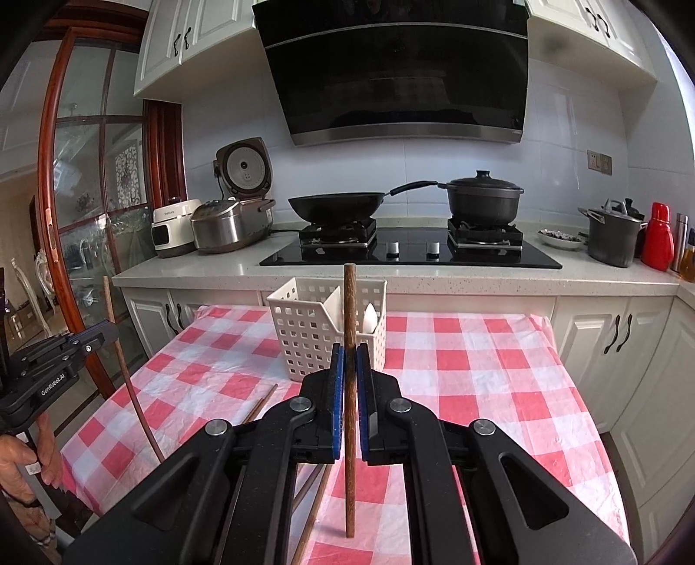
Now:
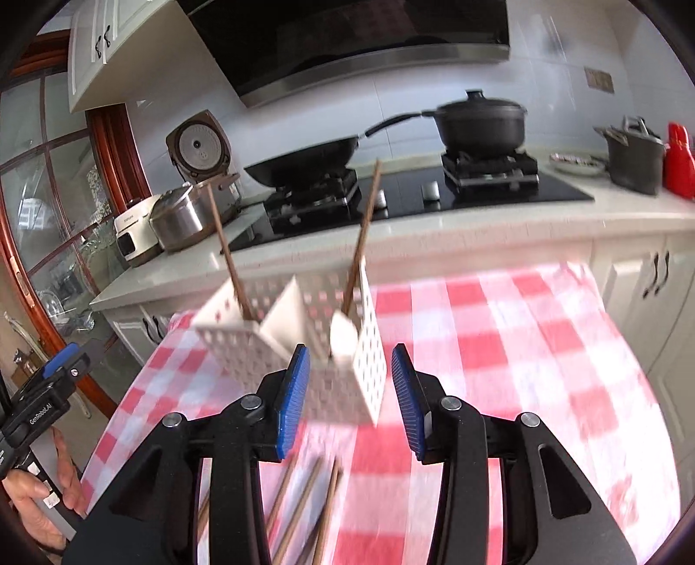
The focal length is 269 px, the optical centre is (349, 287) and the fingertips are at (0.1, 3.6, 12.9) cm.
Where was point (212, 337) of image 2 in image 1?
[281, 310]
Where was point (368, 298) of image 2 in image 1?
[383, 306]
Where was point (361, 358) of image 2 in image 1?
[375, 348]
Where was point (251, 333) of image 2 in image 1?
[315, 307]
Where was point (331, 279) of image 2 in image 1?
[363, 290]
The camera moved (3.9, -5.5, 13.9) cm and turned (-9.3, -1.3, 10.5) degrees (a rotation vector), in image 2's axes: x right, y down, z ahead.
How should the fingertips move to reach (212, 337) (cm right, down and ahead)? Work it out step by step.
Same point in image 1: (281, 310)
Lens distortion: too large to triangulate
Estimated depth ≈ 21.3 cm
Right of the camera ≈ -12.1 cm
Down from the camera ≈ 4.5 cm
From the fingertips = (right, down, depth) − fingertips = (-12.1, 4.5, 21.3) − (0.1, 3.6, 12.9) = (-12.2, 0.9, 8.4) cm
Would closing now pinch that exact spot? no
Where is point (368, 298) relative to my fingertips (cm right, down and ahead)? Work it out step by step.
Same point in image 1: (383, 306)
Lens distortion: small
Corrected for the turn = (383, 306) rotated by (9.3, 1.3, -10.5) degrees = (388, 255)
Parallax in y = 255 − 298 = -43 px
Pixels from centre = 255 − 287 = -32 px
Depth = (focal length × move down − pixels from centre × move ahead) / parallax = (269 × (-5.5) − (-32) × 13.9) / (-43) = (-1479.5 − (-444.8)) / (-43) = -1034.7 / (-43) = 24.1 cm
Right of the camera = (x − centre x) × depth / focal length = (368 − 349) × 24.1 / 269 = 1.7 cm
Down from the camera = (y − centre y) × depth / focal length = (298 − 287) × 24.1 / 269 = 1.0 cm
From the fingertips = (right, down, depth) − fingertips = (1.7, 1.0, 24.1) − (0.1, 3.6, 12.9) = (1.6, -2.6, 11.2) cm
Would closing now pinch that exact spot? no
